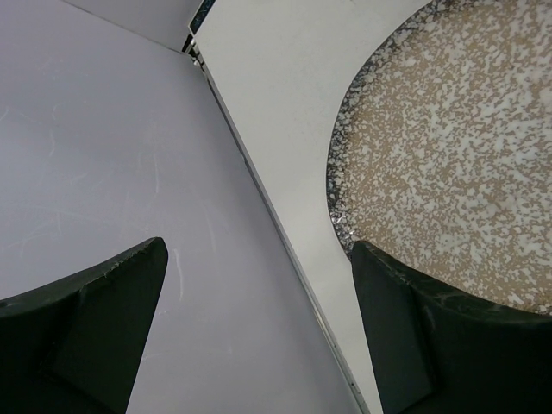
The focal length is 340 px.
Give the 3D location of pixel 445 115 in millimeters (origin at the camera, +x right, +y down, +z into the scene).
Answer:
(164, -88, 312)

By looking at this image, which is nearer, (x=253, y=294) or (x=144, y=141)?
(x=253, y=294)

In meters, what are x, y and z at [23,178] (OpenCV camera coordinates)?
(-0.220, -0.028, 0.299)

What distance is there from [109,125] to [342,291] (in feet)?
1.116

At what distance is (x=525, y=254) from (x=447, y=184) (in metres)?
0.084

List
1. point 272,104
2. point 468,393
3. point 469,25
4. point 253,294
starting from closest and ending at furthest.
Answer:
point 468,393 → point 469,25 → point 253,294 → point 272,104

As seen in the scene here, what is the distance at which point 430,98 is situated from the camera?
0.322 m

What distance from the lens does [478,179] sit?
11.47 inches

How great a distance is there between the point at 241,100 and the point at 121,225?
27.6 cm

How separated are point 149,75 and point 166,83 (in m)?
0.030

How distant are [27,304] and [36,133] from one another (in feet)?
1.084

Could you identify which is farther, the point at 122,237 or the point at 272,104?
the point at 272,104

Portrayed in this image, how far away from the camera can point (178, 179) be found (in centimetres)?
43.1

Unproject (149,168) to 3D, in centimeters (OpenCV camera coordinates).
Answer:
(-14.6, -5.1, 41.0)

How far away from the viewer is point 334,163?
1.290 feet

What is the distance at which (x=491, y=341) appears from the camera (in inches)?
2.14

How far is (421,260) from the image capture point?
0.320 metres

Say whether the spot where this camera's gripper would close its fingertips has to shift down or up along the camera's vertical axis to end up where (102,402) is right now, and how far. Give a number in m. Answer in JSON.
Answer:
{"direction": "down", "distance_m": 0.038}

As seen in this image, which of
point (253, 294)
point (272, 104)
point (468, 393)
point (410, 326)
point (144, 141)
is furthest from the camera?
point (272, 104)

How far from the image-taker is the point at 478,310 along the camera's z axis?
7.2 cm

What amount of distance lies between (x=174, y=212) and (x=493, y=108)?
33.2 centimetres

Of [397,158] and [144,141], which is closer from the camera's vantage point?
[397,158]

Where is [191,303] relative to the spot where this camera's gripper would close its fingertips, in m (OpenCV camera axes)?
(-0.072, 0.074, 0.181)

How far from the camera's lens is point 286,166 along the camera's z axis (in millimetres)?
444

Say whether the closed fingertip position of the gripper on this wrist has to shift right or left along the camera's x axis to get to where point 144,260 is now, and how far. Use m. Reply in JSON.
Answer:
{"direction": "left", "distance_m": 0.041}

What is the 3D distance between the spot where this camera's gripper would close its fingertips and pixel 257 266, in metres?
0.281

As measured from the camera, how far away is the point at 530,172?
0.874ft
